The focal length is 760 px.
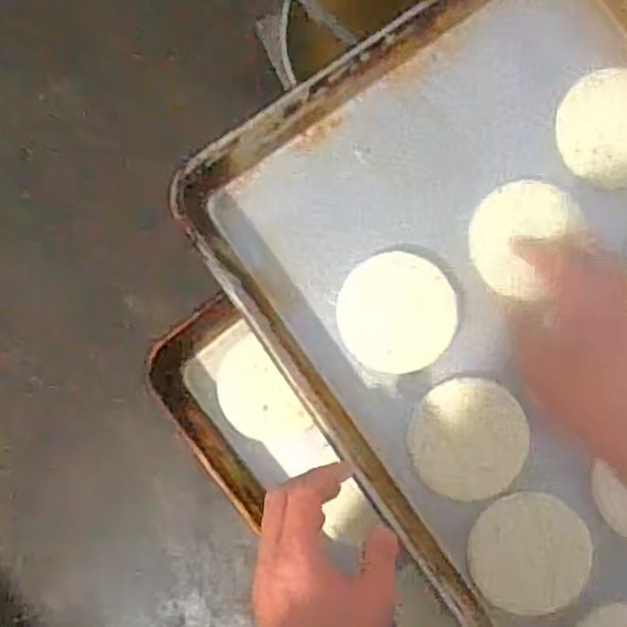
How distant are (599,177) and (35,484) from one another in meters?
1.739

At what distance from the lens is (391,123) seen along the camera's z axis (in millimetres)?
634

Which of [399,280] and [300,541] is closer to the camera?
[300,541]

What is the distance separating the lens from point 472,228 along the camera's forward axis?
616mm

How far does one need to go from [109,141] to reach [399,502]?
1.513m

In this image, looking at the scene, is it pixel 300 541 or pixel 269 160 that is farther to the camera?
pixel 269 160

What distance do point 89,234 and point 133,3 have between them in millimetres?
524

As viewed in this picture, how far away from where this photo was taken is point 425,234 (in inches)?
24.74

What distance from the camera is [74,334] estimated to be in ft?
6.403

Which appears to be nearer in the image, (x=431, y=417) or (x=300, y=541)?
(x=300, y=541)

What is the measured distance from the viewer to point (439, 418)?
1.967ft

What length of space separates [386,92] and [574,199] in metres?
0.177

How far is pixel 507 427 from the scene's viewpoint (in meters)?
0.583

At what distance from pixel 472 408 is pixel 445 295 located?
9.4 cm

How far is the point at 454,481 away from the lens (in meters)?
0.590

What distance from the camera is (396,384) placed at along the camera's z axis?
60.9 centimetres

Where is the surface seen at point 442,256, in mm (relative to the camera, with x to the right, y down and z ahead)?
(108, -47, 621)

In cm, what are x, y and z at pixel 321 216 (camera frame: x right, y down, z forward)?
(1.0, -7.9, 64.2)

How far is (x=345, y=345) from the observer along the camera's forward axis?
24.12 inches

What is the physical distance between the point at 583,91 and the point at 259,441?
0.398 m

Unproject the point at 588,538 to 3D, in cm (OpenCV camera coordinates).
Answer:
(21.4, 17.7, 55.6)
